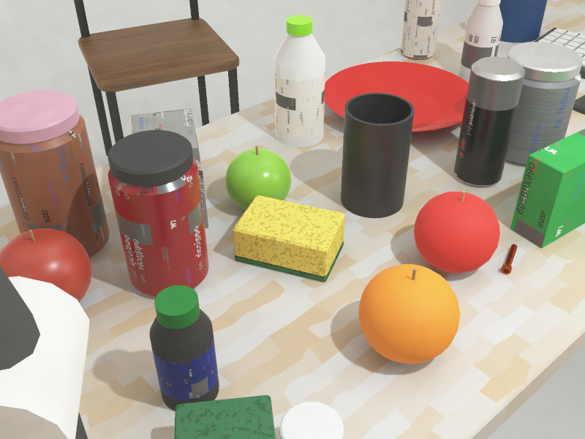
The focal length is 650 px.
**Find the distance between the mug at (376,154) and the bottle at (183,348).
[1] 113.5 centimeters [2] 57.0 centimeters [3] 28.6 centimeters**
3

**Find the distance between the plate at (407,82) and the can at (488,120).
[1] 26.5 centimeters [2] 9.5 centimeters [3] 15.8 centimeters [4] 5.7 centimeters**
1

**Find the distance between the spot at (91,134) and the spot at (375,174).
[1] 213.9 centimeters [2] 125.6 centimeters**
1

**Find the distance between the spot at (423,227) and the spot at (50,173).
[1] 108.2 centimeters [2] 59.7 centimeters [3] 196.1 centimeters [4] 33.0 centimeters**
4

**Find the distance between the spot at (477,172) and the spot at (151,32).
[1] 340.7 centimeters [2] 173.5 centimeters**
2

**Out of the bottle at (183,348) and the mug at (376,154), which one is the farther away?
[1] the bottle [2] the mug**
2

**I need the depth offset of the spot at (151,32) relative to the spot at (375,174), please.
[1] 109.3 centimeters [2] 155.1 centimeters**
2

**Is the plate at (407,82) less than 49 centimeters away from where the picture was taken?
[1] No [2] Yes**
1

